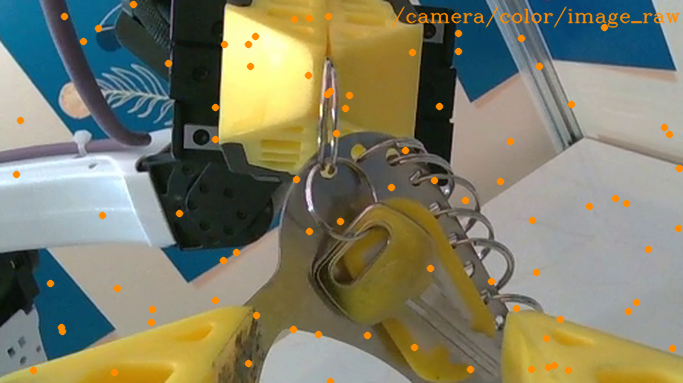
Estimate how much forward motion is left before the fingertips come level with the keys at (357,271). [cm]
approx. 2.0 centimeters
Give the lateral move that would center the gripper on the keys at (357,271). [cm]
left by 0.5 centimeters
